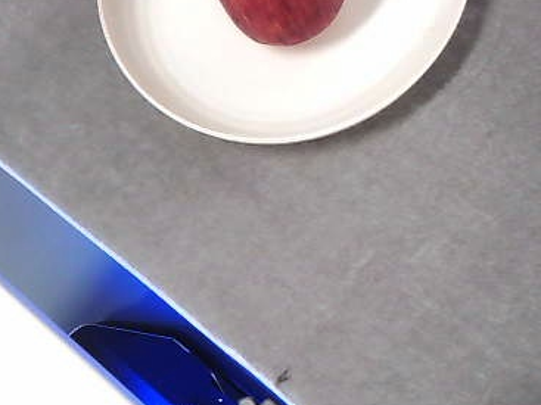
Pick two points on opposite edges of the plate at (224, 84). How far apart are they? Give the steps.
True span ≈ 17.8 cm
Edge pixels: (109, 44), (444, 44)
Span in pixels = 444 − 109 = 335 px
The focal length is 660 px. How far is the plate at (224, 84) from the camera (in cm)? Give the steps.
Distance from the camera = focal length × true span ÷ span in pixels = 660 × 17.8 ÷ 335 = 35.1 cm
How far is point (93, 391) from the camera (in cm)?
35.8
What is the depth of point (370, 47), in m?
0.359
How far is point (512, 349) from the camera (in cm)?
32.2
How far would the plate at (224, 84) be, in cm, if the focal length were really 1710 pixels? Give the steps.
Distance from the camera = focal length × true span ÷ span in pixels = 1710 × 17.8 ÷ 335 = 90.9 cm
